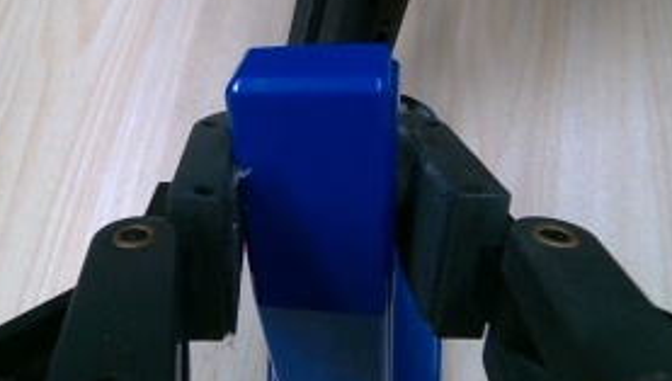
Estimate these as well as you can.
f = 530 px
Estimate the camera's range to the point at 418,338. Answer in cm. Answer in JSON. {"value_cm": 17.0}
Estimate depth: the point at 44,333. Answer in cm. Answer in JSON. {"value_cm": 6.6}
Judging from the image, how far is the point at 319,66 from the point at 418,338, in cm? Answer in JSON. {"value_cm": 11.7}
How much deeper does the point at 76,6 sit in the image than the point at 319,66, in cm? Answer in JSON. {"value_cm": 16.1}
Would you say the point at 457,178 or the point at 202,49 is farther from the camera? Answer in JSON. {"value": "point at 202,49"}
Depth of the point at 561,44 from the viewer, in cm? Answer in JSON. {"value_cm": 20.2}
Between the point at 76,6 and the point at 44,333, how far is it, in cm? Answer in JSON. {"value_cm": 21.9}
